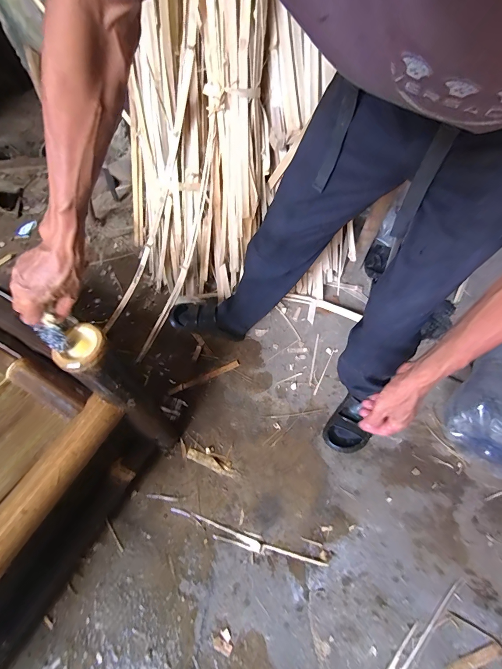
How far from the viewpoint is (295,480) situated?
2.710 feet

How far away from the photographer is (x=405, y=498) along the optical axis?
783 mm

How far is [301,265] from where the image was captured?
0.77m

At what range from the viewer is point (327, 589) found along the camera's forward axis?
2.324 ft

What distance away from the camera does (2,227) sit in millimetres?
1474

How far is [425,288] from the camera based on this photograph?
45.9 cm

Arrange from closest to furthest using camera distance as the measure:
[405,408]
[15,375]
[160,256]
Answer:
[405,408] → [15,375] → [160,256]

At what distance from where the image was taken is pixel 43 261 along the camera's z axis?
39.6cm

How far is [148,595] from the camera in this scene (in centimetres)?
71.5

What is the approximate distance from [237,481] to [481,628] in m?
0.57

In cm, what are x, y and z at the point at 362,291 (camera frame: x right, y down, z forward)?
(39.2, -15.2, 114.9)

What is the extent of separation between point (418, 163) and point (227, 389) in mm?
722

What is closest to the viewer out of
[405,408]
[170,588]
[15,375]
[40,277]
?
[40,277]

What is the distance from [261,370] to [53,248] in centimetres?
70.5

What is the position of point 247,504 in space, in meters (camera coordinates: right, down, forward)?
(-0.008, 0.419, 0.803)

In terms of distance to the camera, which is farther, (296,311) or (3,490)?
(296,311)

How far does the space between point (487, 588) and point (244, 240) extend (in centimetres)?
103.3

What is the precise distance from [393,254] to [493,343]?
785mm

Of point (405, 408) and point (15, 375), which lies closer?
point (405, 408)

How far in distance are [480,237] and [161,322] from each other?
861 millimetres

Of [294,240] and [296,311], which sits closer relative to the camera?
[294,240]

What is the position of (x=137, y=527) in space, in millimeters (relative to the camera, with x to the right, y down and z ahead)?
(-274, 466, 784)

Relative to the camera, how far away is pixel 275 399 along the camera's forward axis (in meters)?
0.95
